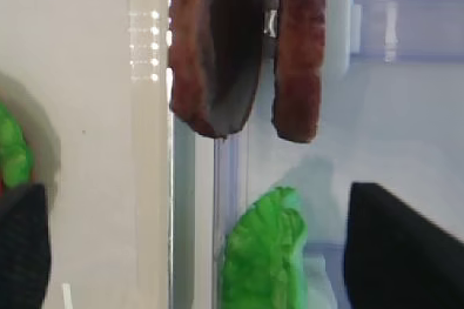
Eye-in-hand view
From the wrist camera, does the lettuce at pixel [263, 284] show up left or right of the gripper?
It's right for the lettuce at pixel [263, 284].
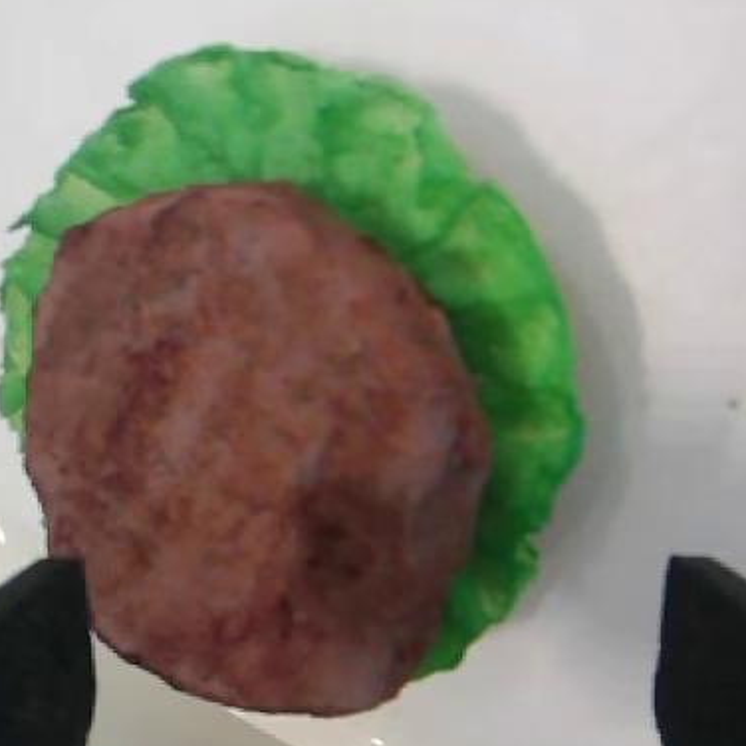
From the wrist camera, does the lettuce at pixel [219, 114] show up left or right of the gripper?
It's left for the lettuce at pixel [219, 114].
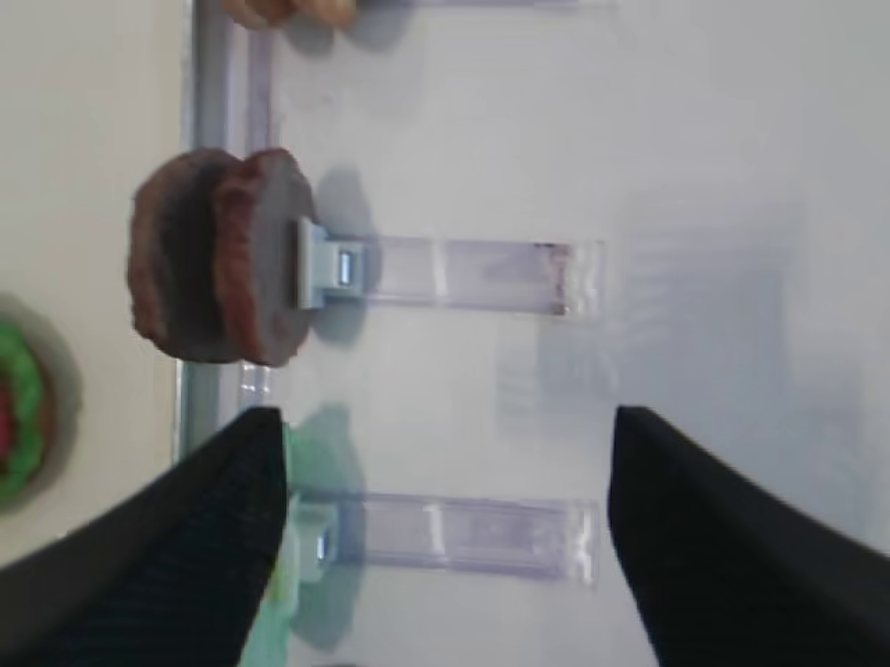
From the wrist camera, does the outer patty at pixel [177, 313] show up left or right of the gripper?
It's left for the outer patty at pixel [177, 313].
